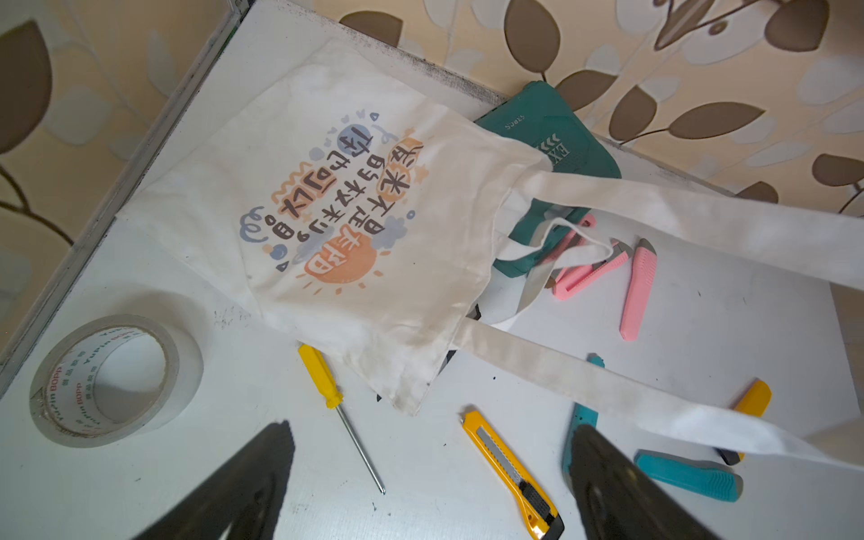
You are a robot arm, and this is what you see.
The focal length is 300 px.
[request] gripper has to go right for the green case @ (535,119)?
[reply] yes
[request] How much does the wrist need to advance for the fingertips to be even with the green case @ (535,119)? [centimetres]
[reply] 41.3 centimetres
